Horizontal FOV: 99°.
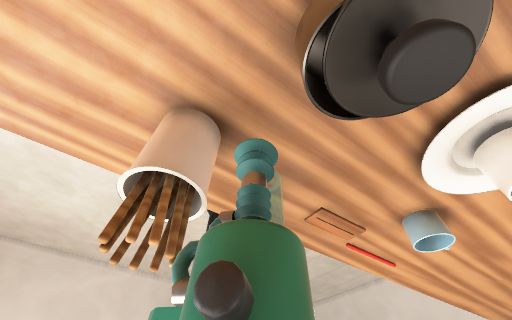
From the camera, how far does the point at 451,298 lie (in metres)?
0.726

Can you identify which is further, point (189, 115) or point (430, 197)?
point (430, 197)

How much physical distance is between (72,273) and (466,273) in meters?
2.969

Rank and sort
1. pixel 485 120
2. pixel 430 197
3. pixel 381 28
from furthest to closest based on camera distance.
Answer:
1. pixel 430 197
2. pixel 485 120
3. pixel 381 28

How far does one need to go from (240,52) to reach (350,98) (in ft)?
0.444

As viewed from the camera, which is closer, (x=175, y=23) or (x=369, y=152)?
(x=175, y=23)

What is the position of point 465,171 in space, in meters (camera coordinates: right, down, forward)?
(0.326, 0.018, 0.343)

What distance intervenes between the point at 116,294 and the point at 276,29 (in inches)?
114.96

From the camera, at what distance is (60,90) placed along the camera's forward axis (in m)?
0.284

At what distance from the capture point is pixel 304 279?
6.5 cm

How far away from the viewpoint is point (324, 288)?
268.6 cm

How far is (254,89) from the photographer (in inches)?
10.85

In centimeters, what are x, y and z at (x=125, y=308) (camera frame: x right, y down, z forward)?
(-132.3, 150.6, 222.9)

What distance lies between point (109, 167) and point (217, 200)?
7.61 inches

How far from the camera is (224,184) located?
15.48 inches

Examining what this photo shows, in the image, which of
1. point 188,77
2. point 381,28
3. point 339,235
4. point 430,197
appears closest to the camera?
point 381,28

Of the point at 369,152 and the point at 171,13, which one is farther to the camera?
the point at 369,152

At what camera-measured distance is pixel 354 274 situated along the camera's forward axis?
7.858 feet

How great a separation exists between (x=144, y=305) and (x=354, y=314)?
2.317 m

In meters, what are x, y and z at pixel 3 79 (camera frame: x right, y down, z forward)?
(-0.318, -0.101, 0.277)

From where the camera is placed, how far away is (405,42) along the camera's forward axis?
0.123m

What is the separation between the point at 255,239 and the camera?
6.5 cm

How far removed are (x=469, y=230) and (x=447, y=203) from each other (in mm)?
129
